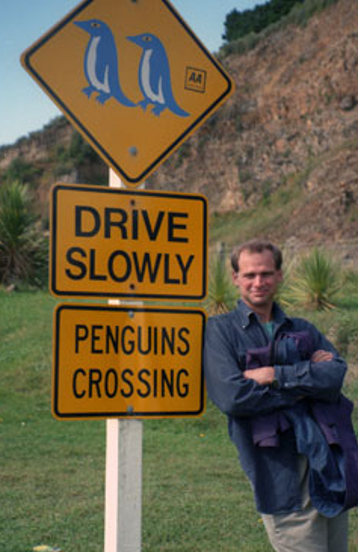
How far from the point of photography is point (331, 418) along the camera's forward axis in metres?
2.81

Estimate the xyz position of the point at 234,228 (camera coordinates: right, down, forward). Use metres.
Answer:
(2.80, -2.38, 38.63)

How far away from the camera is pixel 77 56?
2.79 meters

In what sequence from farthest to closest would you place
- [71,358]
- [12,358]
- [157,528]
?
[12,358], [157,528], [71,358]

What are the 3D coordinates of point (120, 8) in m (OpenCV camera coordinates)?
(-0.22, -0.99, 2.88)

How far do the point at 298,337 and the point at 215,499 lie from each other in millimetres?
3464

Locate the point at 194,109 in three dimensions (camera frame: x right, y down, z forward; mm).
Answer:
(59, -649, 3015)

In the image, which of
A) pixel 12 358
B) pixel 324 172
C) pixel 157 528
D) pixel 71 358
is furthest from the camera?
pixel 324 172

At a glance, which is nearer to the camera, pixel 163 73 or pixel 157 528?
pixel 163 73

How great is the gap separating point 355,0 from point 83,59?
42099 mm

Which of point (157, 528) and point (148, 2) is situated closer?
point (148, 2)

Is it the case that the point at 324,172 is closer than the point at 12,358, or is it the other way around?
the point at 12,358

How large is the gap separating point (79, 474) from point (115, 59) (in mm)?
4963

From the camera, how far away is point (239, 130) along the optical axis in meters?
43.5

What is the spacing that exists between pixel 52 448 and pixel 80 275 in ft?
18.7

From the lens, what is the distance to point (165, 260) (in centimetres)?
290

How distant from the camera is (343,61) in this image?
39515 mm

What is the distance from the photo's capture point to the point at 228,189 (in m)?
41.9

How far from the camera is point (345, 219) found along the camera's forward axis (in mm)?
31769

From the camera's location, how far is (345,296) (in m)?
13.9

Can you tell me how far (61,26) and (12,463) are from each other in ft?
17.6

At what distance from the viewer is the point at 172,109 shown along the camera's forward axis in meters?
2.95

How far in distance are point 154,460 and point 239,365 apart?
5.00 m
